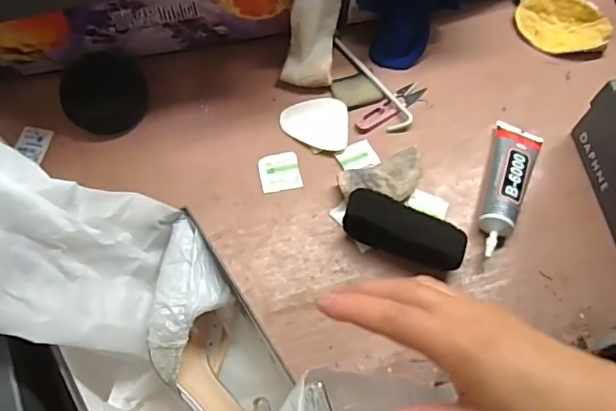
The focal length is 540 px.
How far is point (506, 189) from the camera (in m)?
0.584
